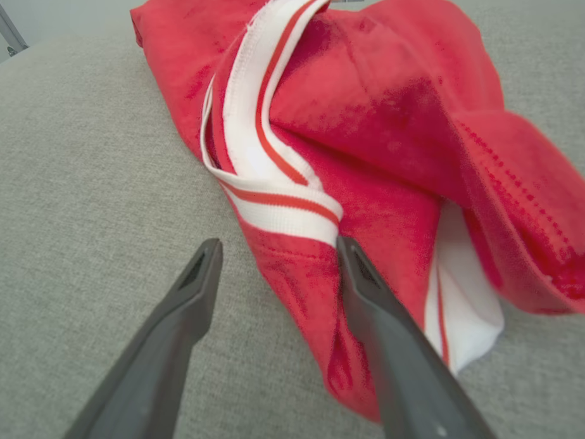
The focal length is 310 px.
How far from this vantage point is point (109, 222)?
0.152 meters

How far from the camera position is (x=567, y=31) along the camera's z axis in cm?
21.1

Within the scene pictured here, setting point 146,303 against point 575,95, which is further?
point 575,95

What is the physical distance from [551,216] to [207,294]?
91 millimetres

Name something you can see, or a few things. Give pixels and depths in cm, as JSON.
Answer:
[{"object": "red cloth", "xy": [317, 273], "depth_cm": 10.0}]

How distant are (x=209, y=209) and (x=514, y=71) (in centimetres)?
18.6

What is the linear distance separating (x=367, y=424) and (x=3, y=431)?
0.134 m

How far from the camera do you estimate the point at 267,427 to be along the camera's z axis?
9.4cm

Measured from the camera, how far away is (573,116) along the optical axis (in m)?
0.154

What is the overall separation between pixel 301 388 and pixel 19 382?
0.375 ft

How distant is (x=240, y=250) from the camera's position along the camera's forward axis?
0.130 m

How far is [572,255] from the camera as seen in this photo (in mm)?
80

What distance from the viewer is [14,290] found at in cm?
13.8

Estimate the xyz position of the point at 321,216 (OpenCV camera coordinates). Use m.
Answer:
(0.010, -0.001, 0.106)

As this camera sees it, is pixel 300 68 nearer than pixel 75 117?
Yes

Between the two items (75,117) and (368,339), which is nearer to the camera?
(368,339)

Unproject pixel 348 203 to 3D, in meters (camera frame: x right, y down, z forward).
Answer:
(0.020, -0.006, 0.117)

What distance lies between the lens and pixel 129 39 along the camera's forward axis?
1.038ft
